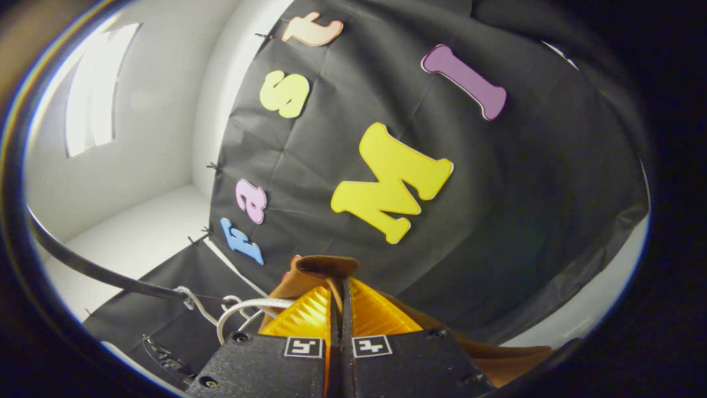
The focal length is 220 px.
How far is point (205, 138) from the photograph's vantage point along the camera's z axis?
166.4 centimetres

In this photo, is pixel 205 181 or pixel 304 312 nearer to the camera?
pixel 304 312

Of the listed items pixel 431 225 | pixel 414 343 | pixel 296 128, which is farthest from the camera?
pixel 296 128

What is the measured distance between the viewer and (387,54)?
0.540 m

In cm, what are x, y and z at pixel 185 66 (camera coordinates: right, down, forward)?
(-161.3, -147.7, 114.5)

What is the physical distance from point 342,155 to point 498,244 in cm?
63.2

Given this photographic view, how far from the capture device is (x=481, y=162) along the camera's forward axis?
52.7 centimetres

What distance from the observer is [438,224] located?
2.042 ft

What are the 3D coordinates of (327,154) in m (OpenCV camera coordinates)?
(-0.091, -0.178, 0.731)

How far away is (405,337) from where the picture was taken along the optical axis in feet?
0.232

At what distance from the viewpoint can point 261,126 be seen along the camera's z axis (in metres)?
0.843

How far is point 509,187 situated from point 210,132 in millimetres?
2246

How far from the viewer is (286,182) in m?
0.843

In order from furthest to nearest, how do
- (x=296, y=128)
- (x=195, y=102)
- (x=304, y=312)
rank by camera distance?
1. (x=195, y=102)
2. (x=296, y=128)
3. (x=304, y=312)

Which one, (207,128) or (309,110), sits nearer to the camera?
(309,110)

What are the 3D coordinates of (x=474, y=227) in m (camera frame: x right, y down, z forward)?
(0.380, 0.102, 0.579)

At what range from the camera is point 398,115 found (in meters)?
0.588

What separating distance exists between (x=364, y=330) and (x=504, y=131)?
656 millimetres

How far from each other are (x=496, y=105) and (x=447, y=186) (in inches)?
12.88

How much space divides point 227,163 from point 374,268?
957mm

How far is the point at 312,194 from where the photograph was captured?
793 millimetres

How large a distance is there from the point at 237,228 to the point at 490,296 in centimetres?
131.5

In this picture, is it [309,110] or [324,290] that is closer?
[324,290]
